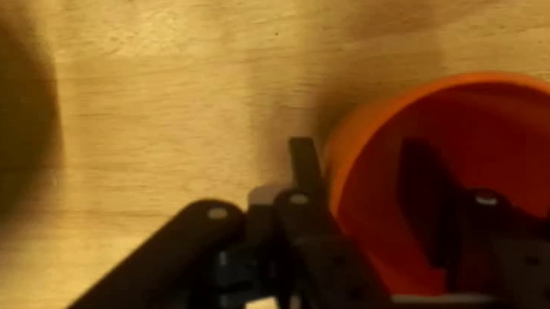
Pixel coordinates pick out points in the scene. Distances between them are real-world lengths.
distance the spot at pixel (195, 256) to the spot at pixel (180, 176):
13.0cm
measured depth of the spot at pixel (429, 32):
21.3cm
the spot at pixel (329, 53) distance from the spot at pixel (429, 32):
3.9cm
